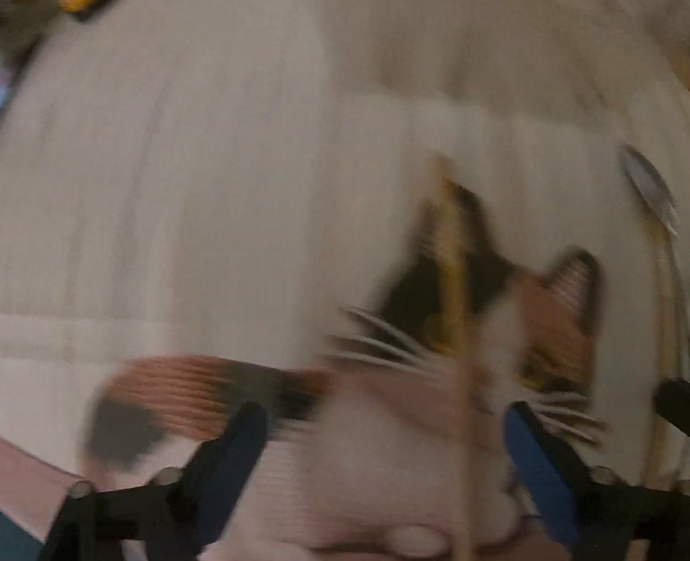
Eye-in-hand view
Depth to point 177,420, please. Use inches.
5.2 in
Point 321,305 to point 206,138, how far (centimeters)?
10.2 cm
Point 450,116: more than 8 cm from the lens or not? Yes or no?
Yes
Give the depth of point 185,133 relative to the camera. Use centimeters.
15.2 cm
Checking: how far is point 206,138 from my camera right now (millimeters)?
150 mm
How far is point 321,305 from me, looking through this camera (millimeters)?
135 mm
